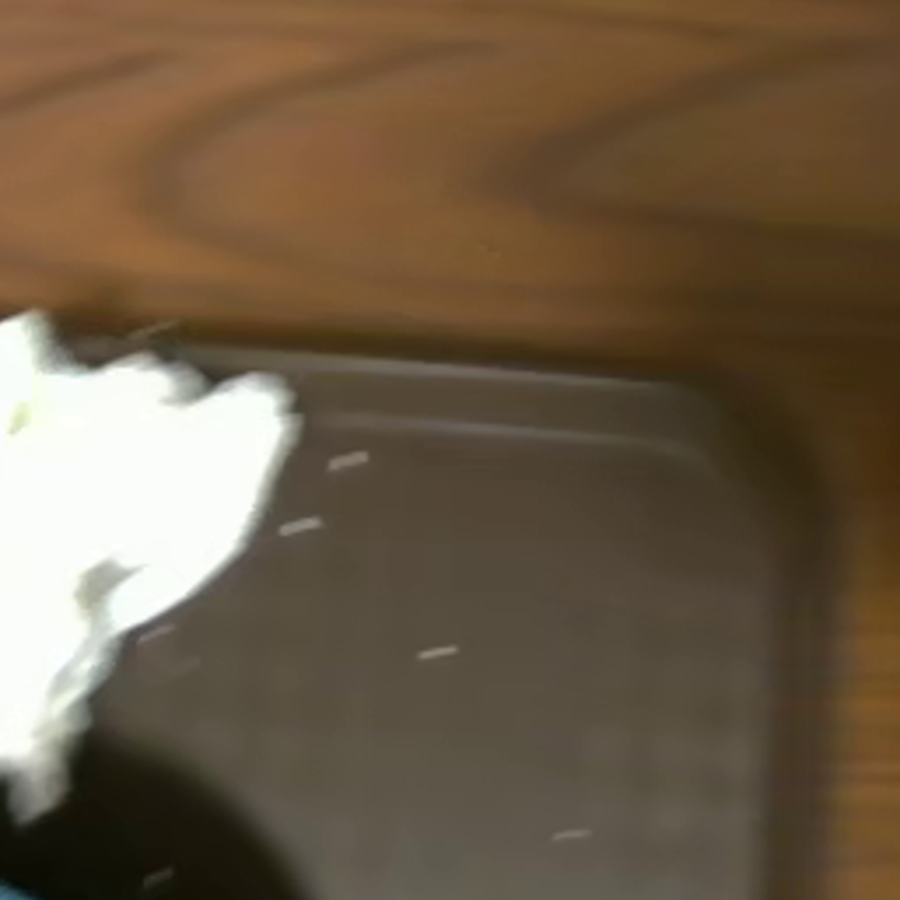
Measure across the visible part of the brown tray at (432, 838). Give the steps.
Actual span: about 18.5 cm
Opposite edges: (82, 753), (820, 782)
Span in pixels = sqrt((820 - 82)^2 + (782 - 753)^2) = 739 px
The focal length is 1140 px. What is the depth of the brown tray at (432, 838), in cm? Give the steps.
Distance from the camera = focal length * actual span / span in pixels = 1140 * 18.5 / 739 = 28.5 cm
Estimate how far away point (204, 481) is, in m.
0.287
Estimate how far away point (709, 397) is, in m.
0.299
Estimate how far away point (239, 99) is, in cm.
32.8
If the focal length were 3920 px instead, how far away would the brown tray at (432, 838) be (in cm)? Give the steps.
Distance from the camera = focal length * actual span / span in pixels = 3920 * 18.5 / 739 = 98.1 cm
